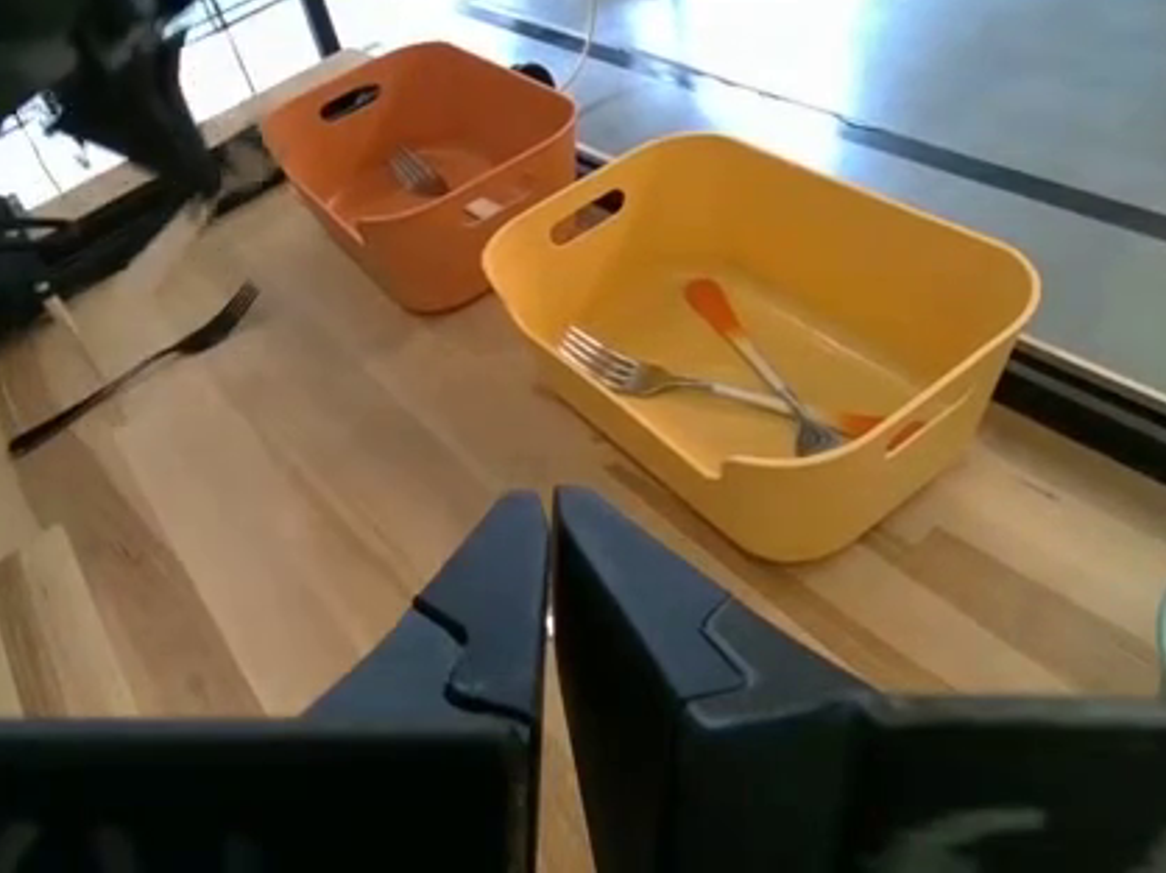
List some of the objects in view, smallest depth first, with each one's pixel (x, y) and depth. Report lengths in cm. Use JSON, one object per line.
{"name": "spoon with orange handle", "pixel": [818, 433], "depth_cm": 39.0}
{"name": "yellow plastic basket", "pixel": [868, 302], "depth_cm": 39.8}
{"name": "silver fork", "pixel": [620, 372], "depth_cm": 44.3}
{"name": "black fork", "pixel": [213, 333], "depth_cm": 57.2}
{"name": "orange plastic basket", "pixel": [503, 140], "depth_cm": 59.6}
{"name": "silver fork", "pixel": [417, 177], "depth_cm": 63.2}

